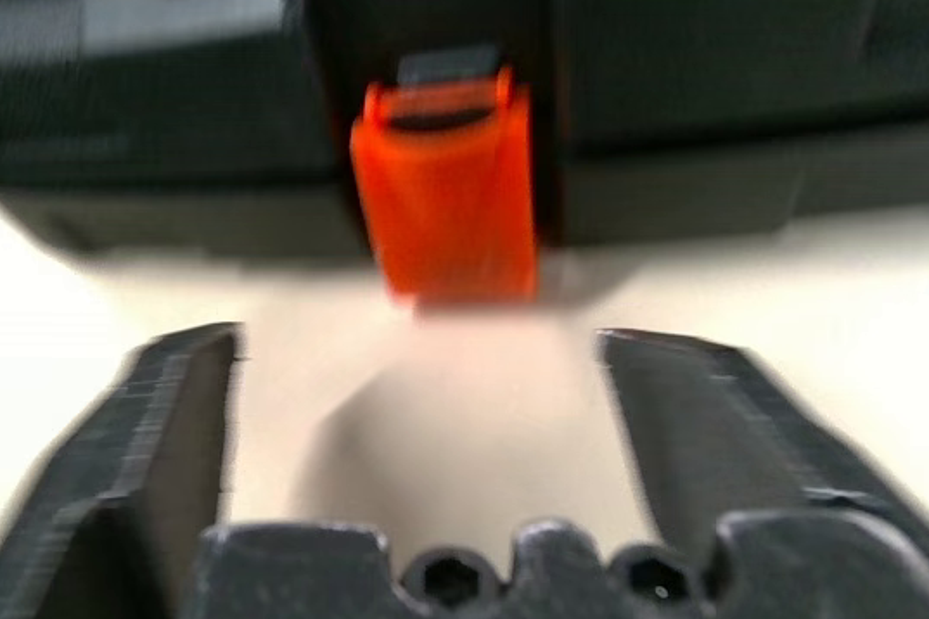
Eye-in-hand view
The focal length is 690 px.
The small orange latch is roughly 2.7 centimeters across.
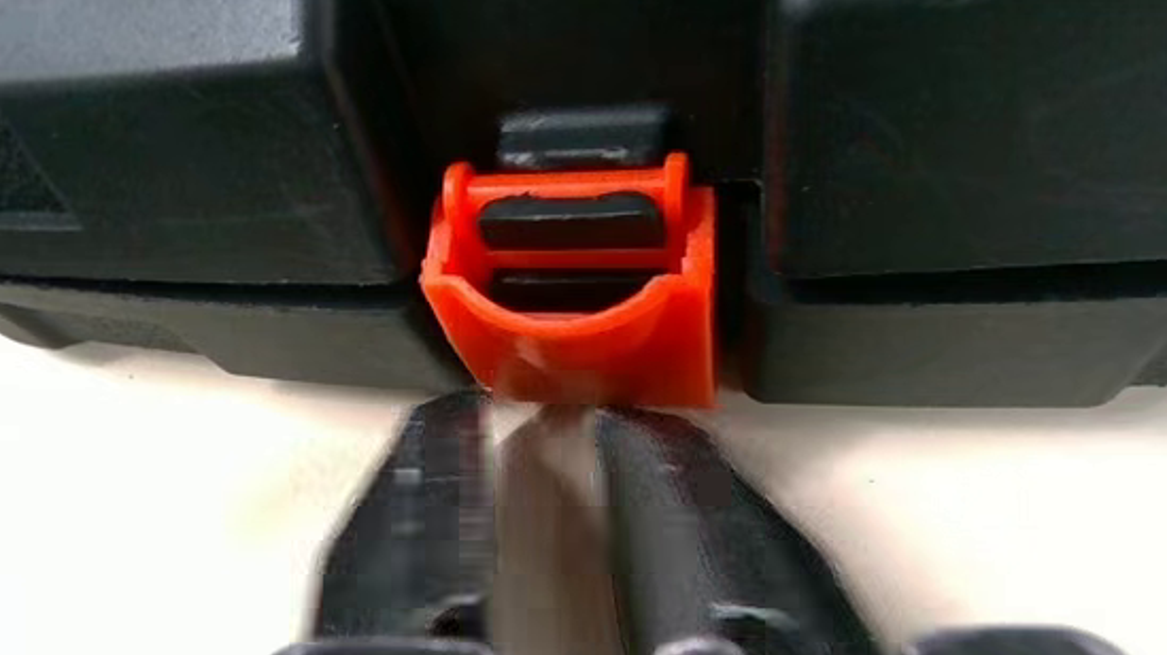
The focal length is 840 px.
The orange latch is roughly 2.7 centimeters across.
